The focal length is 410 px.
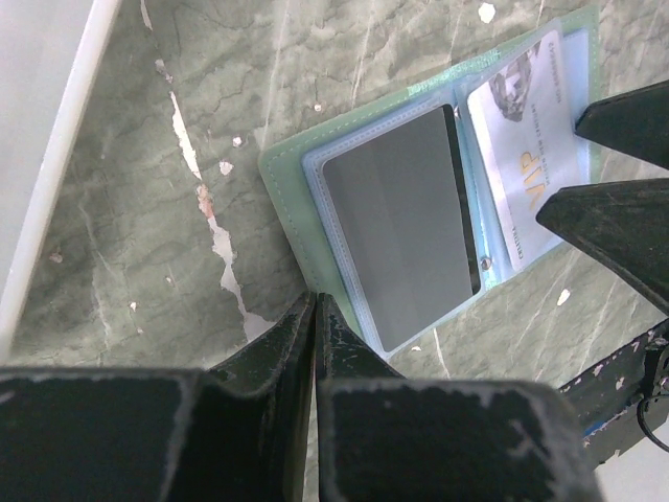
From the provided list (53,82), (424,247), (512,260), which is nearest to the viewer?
(53,82)

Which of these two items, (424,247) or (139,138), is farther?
(424,247)

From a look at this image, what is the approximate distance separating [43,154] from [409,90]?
113mm

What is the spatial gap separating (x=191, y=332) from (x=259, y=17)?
0.101 metres

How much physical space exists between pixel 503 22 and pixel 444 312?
0.383 ft

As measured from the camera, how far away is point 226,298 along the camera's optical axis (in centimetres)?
14.1

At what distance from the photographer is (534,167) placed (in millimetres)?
174

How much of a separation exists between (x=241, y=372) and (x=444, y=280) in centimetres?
11.4

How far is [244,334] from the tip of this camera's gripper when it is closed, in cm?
3.5

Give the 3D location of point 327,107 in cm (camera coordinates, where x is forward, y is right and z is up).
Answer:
(13.5, -0.2, 4.8)

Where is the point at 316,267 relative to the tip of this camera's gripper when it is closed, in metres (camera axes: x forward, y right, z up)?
(-0.001, -0.007, 0.014)

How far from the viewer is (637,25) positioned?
18.6 cm

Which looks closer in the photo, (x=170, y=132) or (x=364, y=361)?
(x=364, y=361)

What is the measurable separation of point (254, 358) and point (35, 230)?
0.052 metres

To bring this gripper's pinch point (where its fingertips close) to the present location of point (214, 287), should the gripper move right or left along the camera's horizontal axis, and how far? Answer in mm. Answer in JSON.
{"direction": "left", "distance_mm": 41}

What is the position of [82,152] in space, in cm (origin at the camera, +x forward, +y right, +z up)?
(10.9, -6.8, 2.7)

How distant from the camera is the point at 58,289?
0.385ft

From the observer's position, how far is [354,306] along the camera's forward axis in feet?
0.514

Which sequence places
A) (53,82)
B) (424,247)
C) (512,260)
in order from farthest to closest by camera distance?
(512,260)
(424,247)
(53,82)

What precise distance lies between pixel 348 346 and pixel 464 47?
121 millimetres

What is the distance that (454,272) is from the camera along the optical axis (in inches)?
6.77

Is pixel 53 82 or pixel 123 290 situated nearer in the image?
pixel 53 82

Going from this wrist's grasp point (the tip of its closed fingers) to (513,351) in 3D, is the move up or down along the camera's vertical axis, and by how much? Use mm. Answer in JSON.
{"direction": "down", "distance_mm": 36}

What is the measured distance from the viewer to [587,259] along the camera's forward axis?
0.758 feet

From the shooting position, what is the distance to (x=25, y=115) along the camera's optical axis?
7.3cm

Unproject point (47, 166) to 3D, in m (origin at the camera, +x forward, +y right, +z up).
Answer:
(0.080, -0.056, 0.017)

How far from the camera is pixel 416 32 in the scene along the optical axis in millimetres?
140
